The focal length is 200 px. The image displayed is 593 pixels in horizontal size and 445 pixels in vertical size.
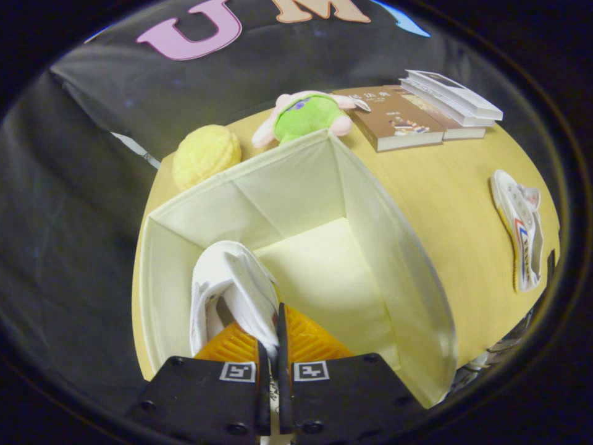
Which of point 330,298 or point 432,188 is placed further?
point 432,188

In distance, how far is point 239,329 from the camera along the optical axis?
9.5cm

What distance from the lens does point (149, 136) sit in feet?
1.95

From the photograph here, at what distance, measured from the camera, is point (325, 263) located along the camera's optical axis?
0.855 feet

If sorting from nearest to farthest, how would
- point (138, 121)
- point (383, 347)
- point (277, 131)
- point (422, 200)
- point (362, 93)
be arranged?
point (383, 347) < point (422, 200) < point (277, 131) < point (362, 93) < point (138, 121)

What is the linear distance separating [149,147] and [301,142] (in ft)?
2.73

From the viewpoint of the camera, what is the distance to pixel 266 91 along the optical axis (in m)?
0.59

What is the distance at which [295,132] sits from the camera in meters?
0.32

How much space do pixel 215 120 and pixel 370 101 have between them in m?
0.56

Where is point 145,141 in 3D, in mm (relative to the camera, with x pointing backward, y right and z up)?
(-605, -612, 403)

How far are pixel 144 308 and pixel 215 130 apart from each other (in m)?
0.40

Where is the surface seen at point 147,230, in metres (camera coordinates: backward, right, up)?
(-0.167, -0.150, -0.008)

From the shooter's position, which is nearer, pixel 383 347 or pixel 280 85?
pixel 383 347

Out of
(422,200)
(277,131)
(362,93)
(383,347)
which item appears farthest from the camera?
(362,93)

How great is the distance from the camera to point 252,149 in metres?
0.44

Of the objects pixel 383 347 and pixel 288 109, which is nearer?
pixel 383 347

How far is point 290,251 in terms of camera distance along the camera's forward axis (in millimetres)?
281

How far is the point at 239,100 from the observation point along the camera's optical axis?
59.5 centimetres

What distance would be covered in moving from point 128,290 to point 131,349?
232 millimetres

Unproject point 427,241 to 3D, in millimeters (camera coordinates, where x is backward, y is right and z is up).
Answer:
(-247, 190, -28)

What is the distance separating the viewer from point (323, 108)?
0.977 ft

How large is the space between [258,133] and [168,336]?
407mm

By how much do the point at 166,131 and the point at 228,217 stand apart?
71.6 centimetres
